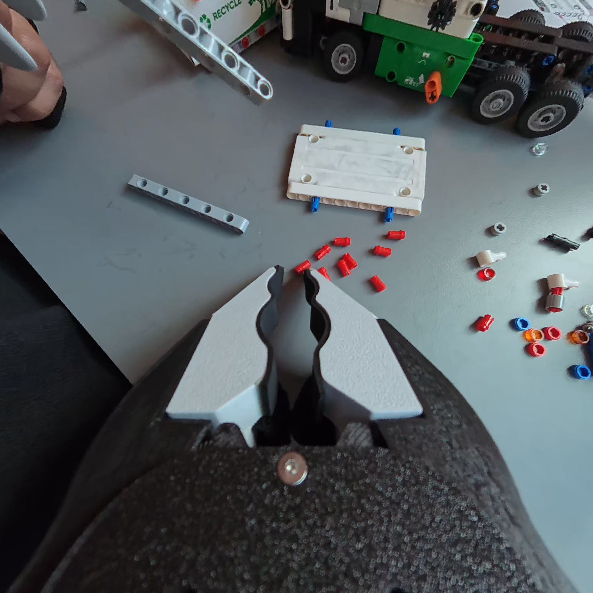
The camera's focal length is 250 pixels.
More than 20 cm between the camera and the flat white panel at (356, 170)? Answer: Nope.
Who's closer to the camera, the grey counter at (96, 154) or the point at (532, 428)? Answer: The point at (532, 428).
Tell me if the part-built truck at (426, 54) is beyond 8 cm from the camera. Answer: Yep.
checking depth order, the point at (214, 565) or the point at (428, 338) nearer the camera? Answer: The point at (214, 565).
